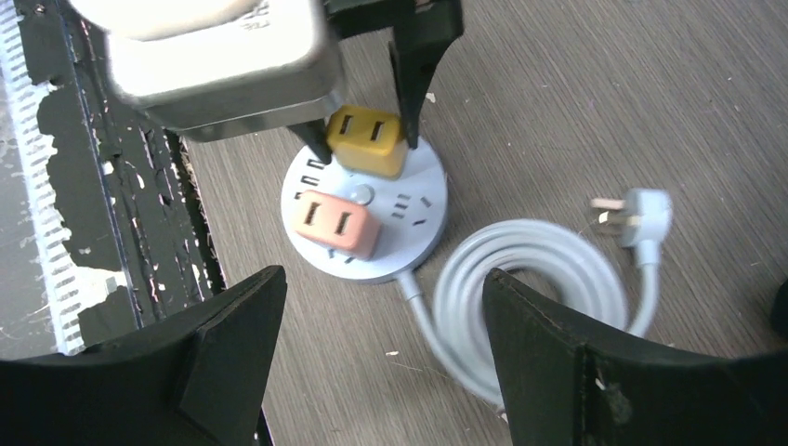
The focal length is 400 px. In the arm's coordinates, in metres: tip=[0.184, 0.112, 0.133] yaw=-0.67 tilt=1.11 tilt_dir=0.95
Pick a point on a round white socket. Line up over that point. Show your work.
Round white socket: pixel (406, 202)
Going straight down, the gripper lands at: (402, 297)
Error right in the picture ≈ 0.005 m
Error up in the picture ≈ 0.059 m
Picture right, in the arm's axes = (cos(yaw), sin(yaw)) = (cos(-0.67), sin(-0.67)) = (0.784, -0.621)
Picture up, in the arm's axes = (-sin(yaw), cos(yaw)) = (0.621, 0.784)
Move = error right × picture right + error up × picture up = 0.005 × (0.784, -0.621) + 0.059 × (0.621, 0.784) = (0.041, 0.043) m
Target = tip + move = (0.184, 0.112) + (0.041, 0.043) = (0.225, 0.155) m
Distance to move = √(0.041² + 0.043²) = 0.059 m
Lined up already (within 0.02 m)? 0.059 ≥ 0.02, so no
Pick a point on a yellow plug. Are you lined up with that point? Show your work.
Yellow plug: pixel (365, 139)
Going straight down, the gripper lands at: (402, 297)
Error right in the picture ≈ -0.015 m
Error up in the picture ≈ 0.080 m
Picture right, in the arm's axes = (cos(yaw), sin(yaw)) = (cos(-0.67), sin(-0.67)) = (0.784, -0.621)
Picture up, in the arm's axes = (-sin(yaw), cos(yaw)) = (0.621, 0.784)
Move = error right × picture right + error up × picture up = -0.015 × (0.784, -0.621) + 0.080 × (0.621, 0.784) = (0.038, 0.072) m
Target = tip + move = (0.184, 0.112) + (0.038, 0.072) = (0.222, 0.184) m
Distance to move = √(0.038² + 0.072²) = 0.081 m
Lined up (within 0.02 m)? 0.081 ≥ 0.02, so no
